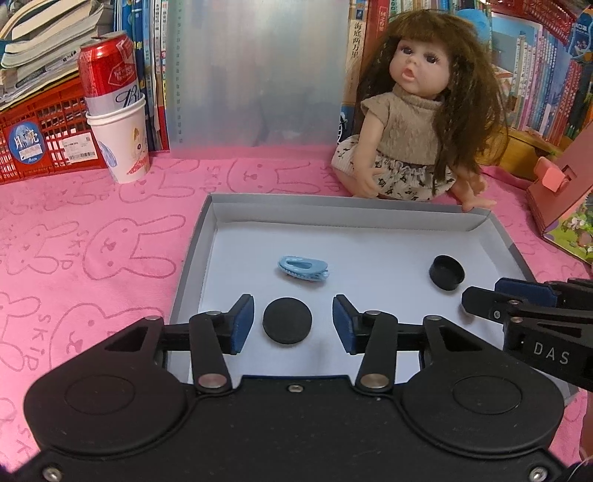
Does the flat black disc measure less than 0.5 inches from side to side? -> no
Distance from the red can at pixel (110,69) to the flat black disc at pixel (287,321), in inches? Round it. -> 11
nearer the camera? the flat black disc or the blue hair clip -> flat black disc
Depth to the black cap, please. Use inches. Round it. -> 9
